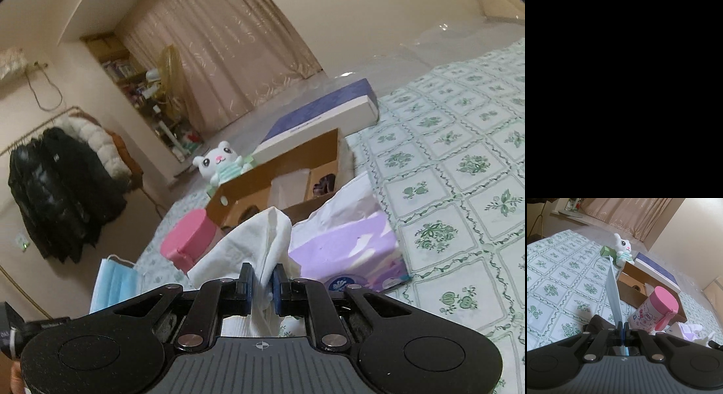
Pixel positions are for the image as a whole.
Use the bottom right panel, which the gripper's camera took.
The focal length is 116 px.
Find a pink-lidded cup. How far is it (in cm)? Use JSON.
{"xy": [654, 312], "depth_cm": 29.3}
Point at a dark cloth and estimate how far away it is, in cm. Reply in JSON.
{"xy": [597, 323], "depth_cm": 24.3}
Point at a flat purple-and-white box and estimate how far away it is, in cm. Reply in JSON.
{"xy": [656, 272], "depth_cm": 68.6}
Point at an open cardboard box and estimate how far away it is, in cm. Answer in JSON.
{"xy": [631, 288], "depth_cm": 37.8}
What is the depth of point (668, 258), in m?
1.45
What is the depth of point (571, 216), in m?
1.10
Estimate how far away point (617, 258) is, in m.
0.58
